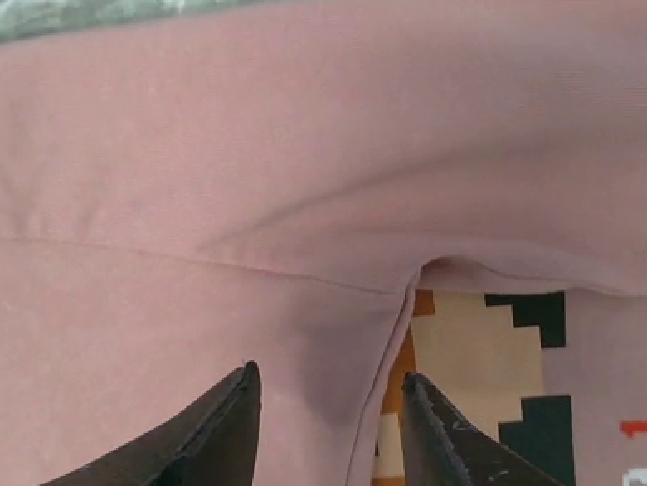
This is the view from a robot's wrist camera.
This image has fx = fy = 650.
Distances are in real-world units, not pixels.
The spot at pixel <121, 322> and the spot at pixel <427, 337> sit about 9 cm from each other.
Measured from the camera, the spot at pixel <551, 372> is 18 cm away.
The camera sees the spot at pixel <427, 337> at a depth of 18 cm.
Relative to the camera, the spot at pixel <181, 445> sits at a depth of 10 cm.
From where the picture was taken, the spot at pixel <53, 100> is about 18 cm away.
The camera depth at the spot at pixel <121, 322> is 19 cm.
